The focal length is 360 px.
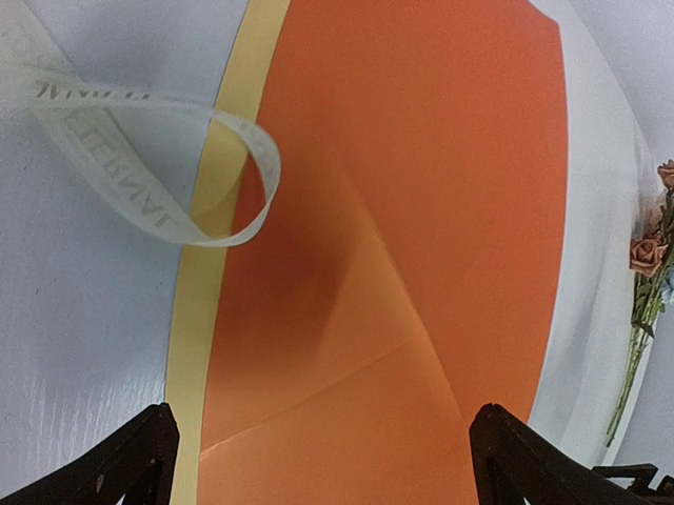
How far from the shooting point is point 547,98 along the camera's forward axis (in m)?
0.25

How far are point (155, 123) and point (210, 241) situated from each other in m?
0.05

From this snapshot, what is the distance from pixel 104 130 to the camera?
4.46 inches

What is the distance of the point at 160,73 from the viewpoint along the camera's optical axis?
122 mm

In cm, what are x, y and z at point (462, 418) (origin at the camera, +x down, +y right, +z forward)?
(11.6, 9.1, 21.1)

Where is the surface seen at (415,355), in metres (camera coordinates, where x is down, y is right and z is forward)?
(0.060, 0.048, 0.187)

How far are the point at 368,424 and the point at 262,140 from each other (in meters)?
0.15

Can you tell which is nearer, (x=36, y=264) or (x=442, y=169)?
(x=36, y=264)

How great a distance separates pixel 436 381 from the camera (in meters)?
0.20

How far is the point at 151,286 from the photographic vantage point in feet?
0.41

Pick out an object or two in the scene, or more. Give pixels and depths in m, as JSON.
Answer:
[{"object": "cream ribbon", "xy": [146, 200], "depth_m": 0.123}, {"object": "creased orange sheet", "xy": [421, 210], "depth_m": 0.184}]

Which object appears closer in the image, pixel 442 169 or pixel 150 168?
pixel 150 168

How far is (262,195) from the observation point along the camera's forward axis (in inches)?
5.70

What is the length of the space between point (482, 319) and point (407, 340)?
6.4cm

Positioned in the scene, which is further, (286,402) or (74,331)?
(286,402)

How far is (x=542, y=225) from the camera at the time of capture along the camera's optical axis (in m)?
0.24

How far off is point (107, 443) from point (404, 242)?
15.4cm

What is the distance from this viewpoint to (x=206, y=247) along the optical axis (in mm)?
135
